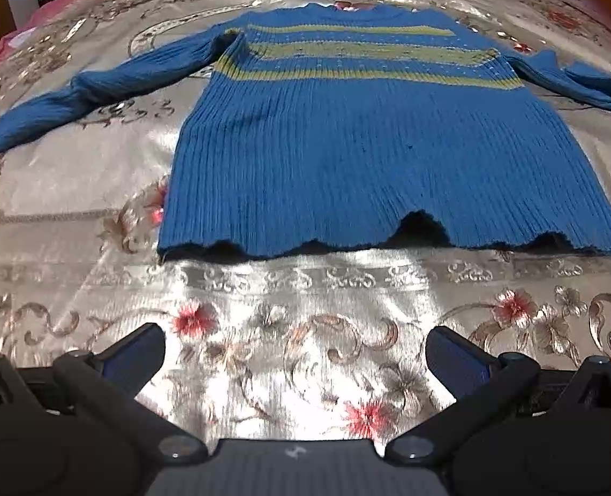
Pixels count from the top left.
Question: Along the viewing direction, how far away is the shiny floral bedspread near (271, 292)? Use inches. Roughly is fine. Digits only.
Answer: 9

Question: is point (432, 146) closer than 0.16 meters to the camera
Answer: No.

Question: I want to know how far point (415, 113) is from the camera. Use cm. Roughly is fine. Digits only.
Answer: 31

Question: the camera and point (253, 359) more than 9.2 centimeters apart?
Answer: Yes.

